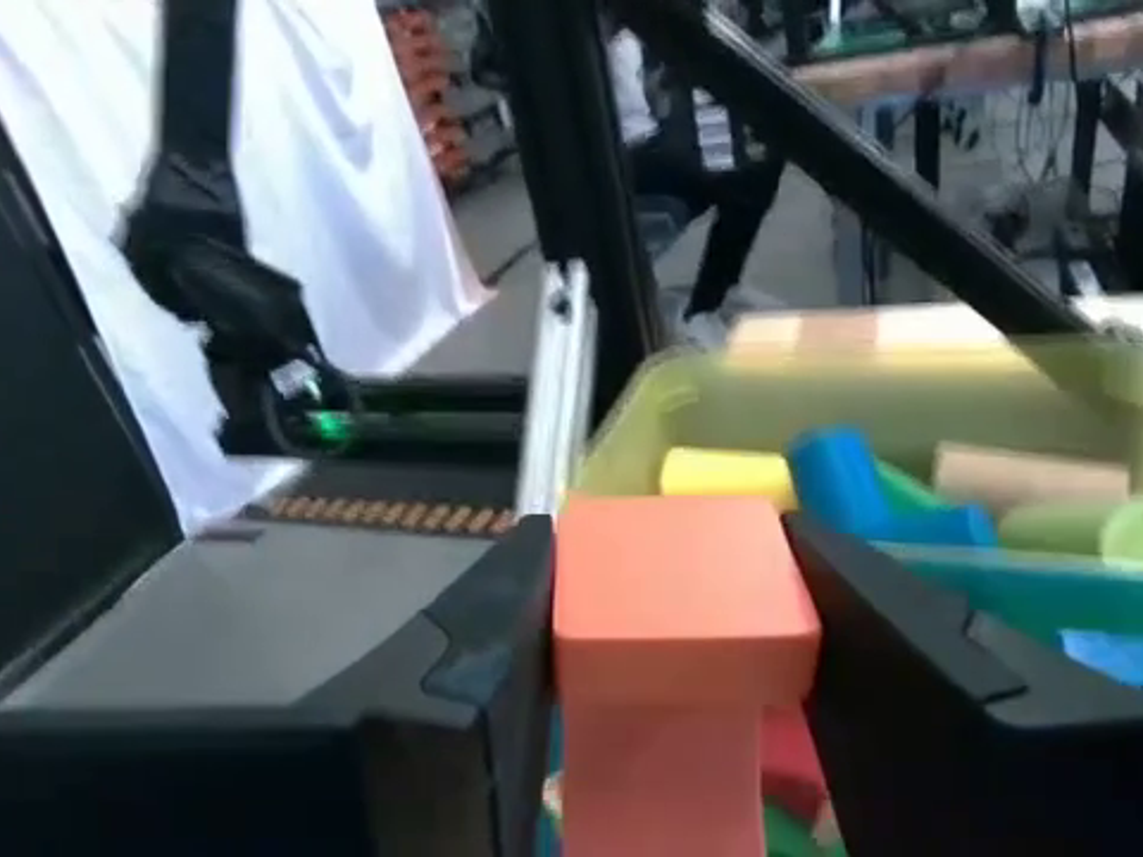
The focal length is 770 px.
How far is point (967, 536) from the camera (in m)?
0.215
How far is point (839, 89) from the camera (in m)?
1.436
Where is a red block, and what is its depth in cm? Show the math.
Location: (677, 624)
Endpoints: (556, 676), (813, 676)
Size in pixels = 813 - 556 = 257 px
True size: about 2.9 cm
Depth = focal length * true size / size in pixels = 770 * 2.9 / 257 = 8.7 cm
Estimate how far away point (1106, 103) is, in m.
2.056
